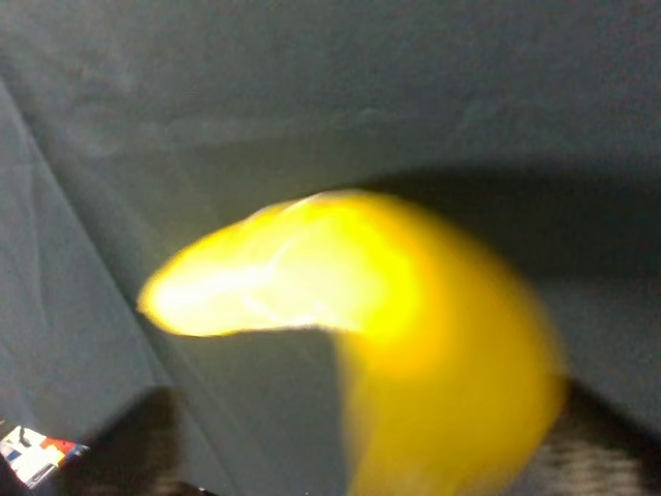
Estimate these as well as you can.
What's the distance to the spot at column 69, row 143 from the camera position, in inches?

10.1 in.

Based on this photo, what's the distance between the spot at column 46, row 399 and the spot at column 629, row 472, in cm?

45.2 cm.

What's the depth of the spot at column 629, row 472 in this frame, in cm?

9.8 cm.

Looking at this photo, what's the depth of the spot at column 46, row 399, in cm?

46.4 cm.

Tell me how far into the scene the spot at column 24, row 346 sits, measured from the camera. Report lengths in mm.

424 mm.

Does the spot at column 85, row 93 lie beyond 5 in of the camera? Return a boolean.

True

